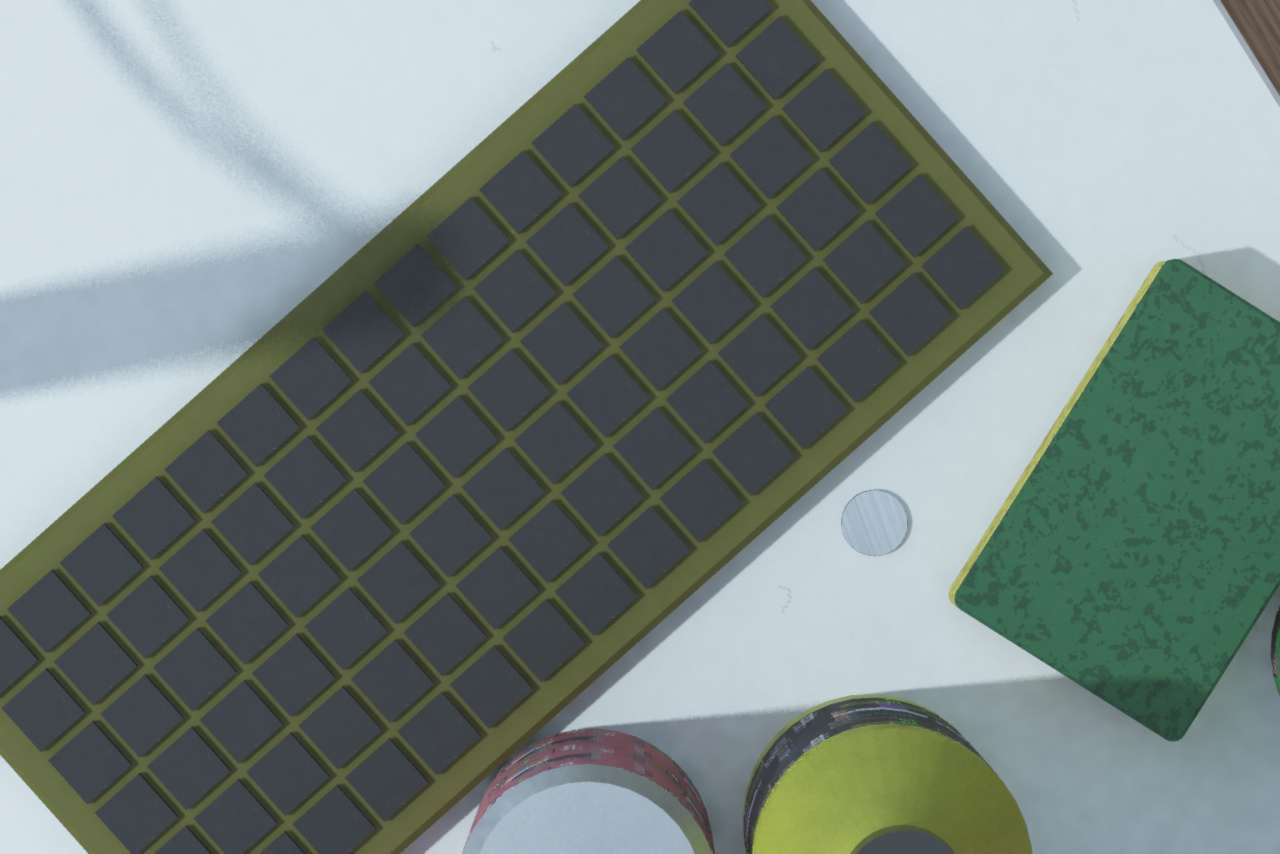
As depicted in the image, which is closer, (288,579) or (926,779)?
(926,779)

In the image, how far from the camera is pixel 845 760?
114.2 cm

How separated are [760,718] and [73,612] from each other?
190mm

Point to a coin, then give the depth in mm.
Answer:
(874, 522), 1270 mm

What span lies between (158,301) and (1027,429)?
0.241 meters

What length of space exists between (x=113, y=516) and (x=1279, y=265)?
0.326 metres

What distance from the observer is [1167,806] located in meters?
1.273

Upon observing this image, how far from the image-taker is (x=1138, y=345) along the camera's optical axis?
1241 mm

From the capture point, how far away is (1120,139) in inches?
50.03

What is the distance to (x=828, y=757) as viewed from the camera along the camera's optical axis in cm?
114.6

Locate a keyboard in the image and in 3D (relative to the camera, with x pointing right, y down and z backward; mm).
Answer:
(497,444), at (-39, 5, -1258)

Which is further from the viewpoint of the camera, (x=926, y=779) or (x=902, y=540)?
(x=902, y=540)

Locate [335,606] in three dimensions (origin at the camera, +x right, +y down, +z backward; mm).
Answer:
(-82, 49, -1255)

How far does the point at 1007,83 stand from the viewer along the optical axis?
4.168ft

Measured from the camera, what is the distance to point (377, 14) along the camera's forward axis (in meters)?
1.270

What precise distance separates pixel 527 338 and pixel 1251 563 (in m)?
0.204

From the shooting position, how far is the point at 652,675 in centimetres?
127.3

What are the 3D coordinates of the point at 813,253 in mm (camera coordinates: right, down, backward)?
(47, -47, -1257)
